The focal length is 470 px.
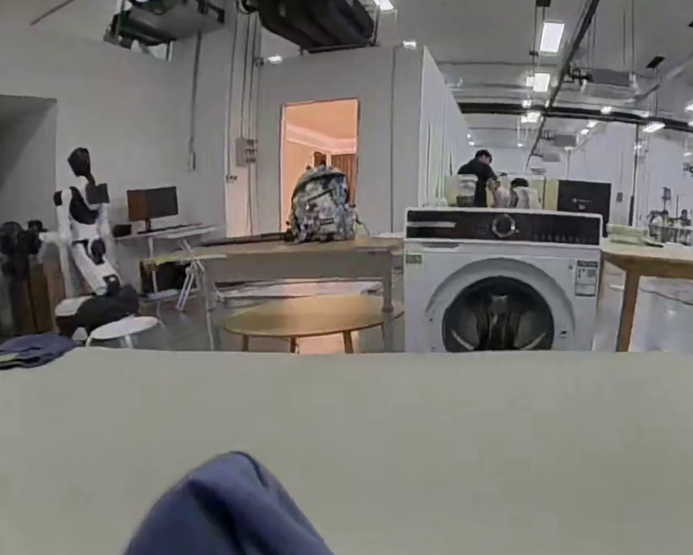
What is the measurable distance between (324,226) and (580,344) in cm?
95.7

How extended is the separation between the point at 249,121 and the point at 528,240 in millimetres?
6084

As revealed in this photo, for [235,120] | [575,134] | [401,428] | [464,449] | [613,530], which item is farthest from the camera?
[575,134]

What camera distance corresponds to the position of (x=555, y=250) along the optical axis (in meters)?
1.287

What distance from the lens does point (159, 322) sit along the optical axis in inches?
81.58

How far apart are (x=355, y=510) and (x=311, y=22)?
5.982 m

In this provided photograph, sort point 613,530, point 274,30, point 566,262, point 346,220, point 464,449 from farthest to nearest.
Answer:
1. point 274,30
2. point 346,220
3. point 566,262
4. point 464,449
5. point 613,530

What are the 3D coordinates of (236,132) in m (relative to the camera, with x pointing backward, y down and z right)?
(-6.449, -1.985, -1.571)

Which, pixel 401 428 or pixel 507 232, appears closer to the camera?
pixel 401 428

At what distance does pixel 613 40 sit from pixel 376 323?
9.272m

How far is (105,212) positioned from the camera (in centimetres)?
396.1

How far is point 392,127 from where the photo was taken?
20.817 feet

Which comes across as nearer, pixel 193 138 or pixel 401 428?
pixel 401 428

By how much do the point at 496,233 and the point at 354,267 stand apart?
1.669ft

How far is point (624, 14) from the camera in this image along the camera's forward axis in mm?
7500

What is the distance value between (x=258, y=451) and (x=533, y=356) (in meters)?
0.558

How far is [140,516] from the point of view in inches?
17.75

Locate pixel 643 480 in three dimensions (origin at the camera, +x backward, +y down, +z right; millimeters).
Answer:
(-404, 213, 313)

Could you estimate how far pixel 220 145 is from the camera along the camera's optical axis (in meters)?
6.244

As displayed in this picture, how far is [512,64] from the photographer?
8.429m

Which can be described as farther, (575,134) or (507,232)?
(575,134)

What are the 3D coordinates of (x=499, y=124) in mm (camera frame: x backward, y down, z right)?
(-8224, -2889, 2592)

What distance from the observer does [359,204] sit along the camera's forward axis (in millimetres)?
6580
